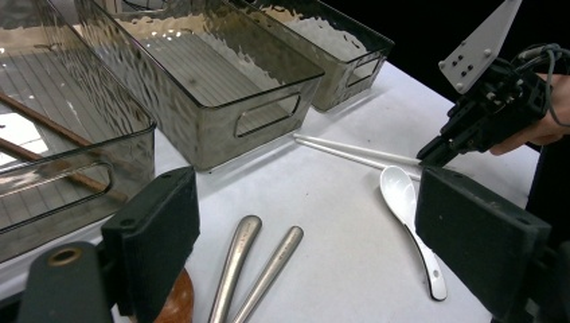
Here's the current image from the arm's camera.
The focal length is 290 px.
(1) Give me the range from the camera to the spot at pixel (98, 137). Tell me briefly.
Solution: 10.4 in or so.
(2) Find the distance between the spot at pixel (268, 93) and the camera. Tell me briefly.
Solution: It's about 10.1 in away.
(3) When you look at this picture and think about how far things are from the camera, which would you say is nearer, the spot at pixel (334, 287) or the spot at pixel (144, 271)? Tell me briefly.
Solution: That would be the spot at pixel (144, 271).
